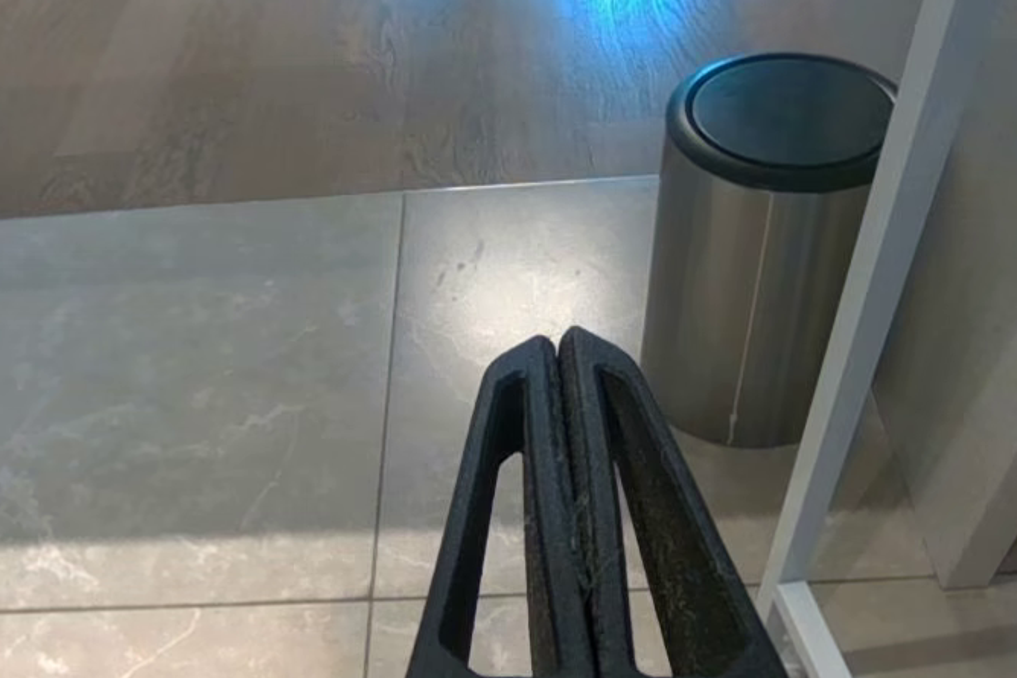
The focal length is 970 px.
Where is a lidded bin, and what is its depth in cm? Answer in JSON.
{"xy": [766, 233], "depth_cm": 77.6}
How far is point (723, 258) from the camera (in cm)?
81.2
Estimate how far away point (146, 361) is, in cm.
107.5
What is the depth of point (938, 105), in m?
0.39
